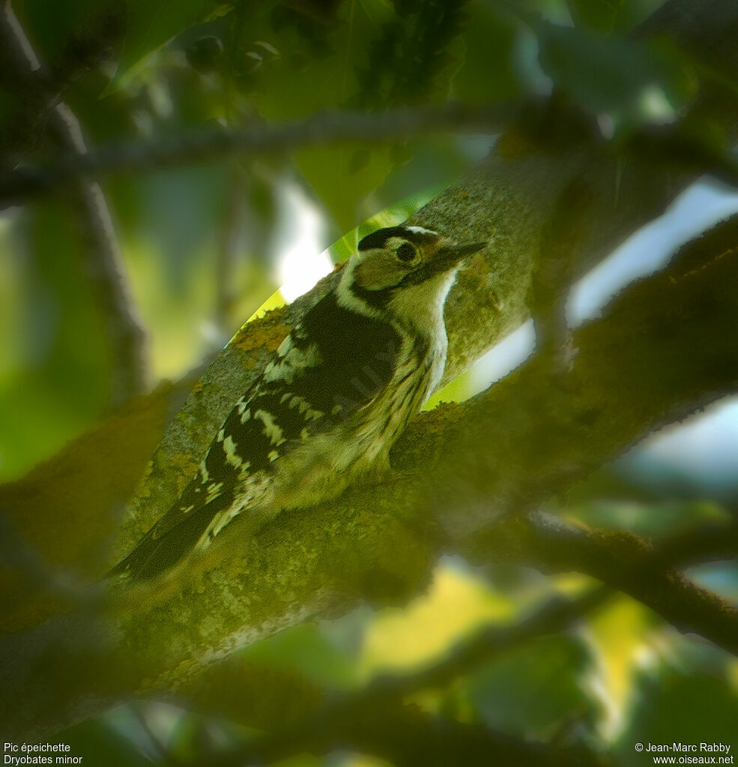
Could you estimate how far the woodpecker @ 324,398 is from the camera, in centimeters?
The camera is 35.3 cm from the woodpecker @ 324,398.
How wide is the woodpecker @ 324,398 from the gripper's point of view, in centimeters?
4.4 cm or so.
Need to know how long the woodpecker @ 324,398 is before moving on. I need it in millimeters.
136 mm.
